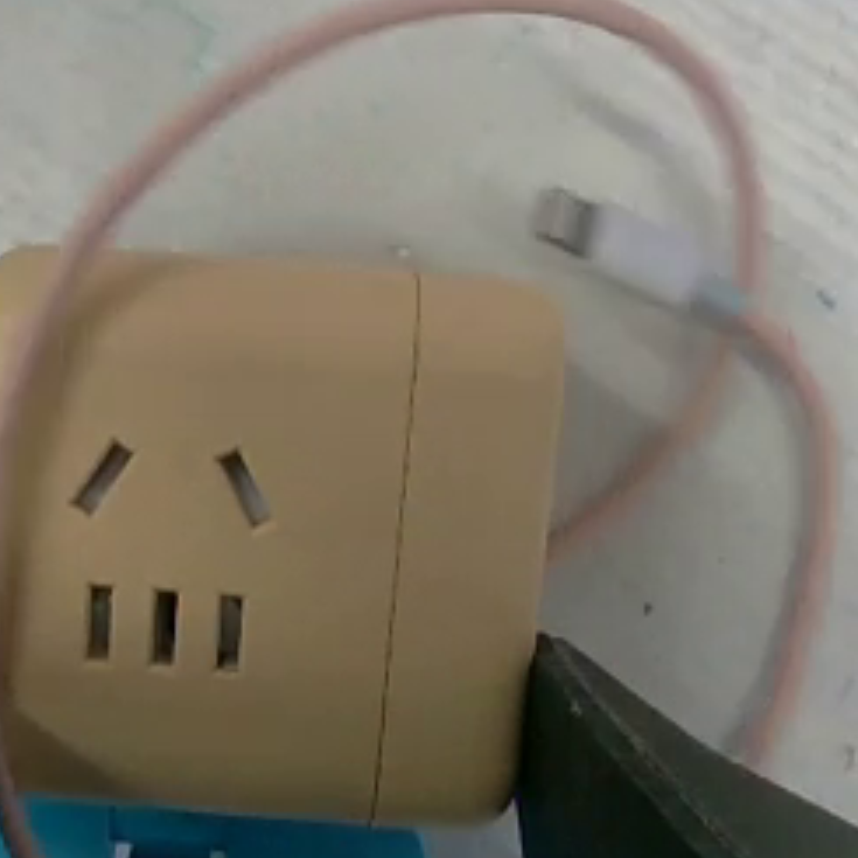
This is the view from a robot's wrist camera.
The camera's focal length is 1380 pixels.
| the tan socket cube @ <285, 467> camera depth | 12.6 centimetres |
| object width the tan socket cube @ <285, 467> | 4.8 centimetres |
